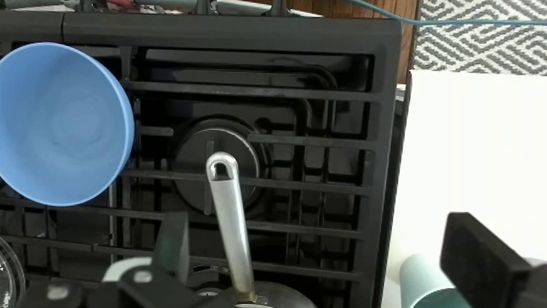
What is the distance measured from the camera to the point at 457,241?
155mm

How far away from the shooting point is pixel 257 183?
0.568 m

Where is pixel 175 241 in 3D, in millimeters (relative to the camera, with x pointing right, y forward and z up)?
(-28, 132, -25)

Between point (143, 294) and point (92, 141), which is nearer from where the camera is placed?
point (143, 294)

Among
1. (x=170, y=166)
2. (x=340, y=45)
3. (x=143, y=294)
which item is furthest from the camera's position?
(x=170, y=166)

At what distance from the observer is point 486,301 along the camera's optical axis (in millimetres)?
138

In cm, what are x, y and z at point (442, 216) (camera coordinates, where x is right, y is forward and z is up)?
(19.5, 57.0, -7.4)

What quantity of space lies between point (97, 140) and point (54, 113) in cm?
6.2

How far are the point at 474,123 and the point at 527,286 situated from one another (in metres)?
0.467

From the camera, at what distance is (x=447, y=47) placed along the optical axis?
1321 mm

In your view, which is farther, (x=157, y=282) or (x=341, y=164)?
(x=341, y=164)

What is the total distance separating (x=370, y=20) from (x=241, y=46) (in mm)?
138

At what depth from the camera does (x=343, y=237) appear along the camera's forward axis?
577 millimetres

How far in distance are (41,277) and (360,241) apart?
0.418m

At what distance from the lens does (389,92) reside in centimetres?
51.6

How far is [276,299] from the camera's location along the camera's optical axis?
514mm

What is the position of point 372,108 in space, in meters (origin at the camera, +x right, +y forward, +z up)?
(0.105, 0.526, 0.049)

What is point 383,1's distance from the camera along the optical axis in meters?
1.396

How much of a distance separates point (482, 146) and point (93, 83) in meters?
0.443

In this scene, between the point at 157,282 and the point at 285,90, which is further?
the point at 285,90

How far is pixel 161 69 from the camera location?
55.7cm

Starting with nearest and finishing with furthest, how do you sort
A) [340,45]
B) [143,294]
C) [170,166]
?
[143,294]
[340,45]
[170,166]

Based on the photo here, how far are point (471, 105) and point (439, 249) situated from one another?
0.557ft
